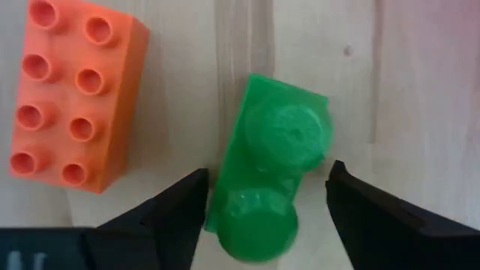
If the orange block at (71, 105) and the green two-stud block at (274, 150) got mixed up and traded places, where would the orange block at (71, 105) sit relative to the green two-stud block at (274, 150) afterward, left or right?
right
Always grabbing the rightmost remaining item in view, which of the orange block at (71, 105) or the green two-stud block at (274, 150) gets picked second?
the orange block
